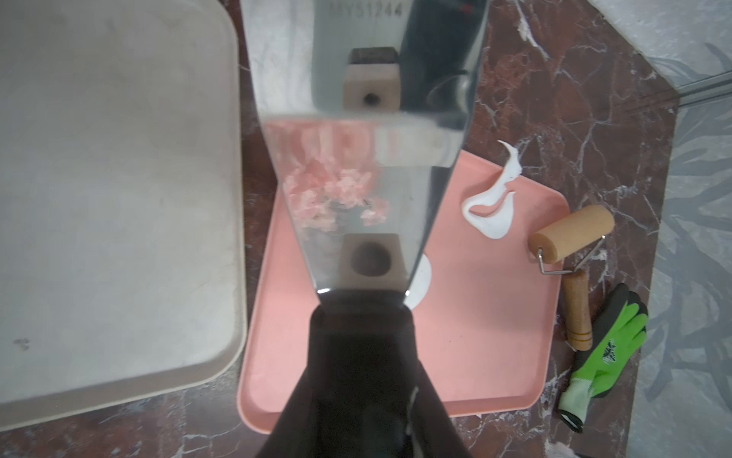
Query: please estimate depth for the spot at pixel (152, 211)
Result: 18.2 cm
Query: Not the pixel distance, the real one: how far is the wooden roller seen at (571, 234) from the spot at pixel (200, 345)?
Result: 39.9 cm
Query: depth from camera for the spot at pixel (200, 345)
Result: 19.6 cm
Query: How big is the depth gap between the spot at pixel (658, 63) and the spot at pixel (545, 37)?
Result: 14.7 cm
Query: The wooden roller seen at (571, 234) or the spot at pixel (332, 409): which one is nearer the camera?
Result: the spot at pixel (332, 409)
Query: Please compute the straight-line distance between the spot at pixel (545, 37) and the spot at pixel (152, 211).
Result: 48.1 cm
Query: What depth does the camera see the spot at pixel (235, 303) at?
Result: 20.4 cm
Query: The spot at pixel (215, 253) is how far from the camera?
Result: 19.7 cm
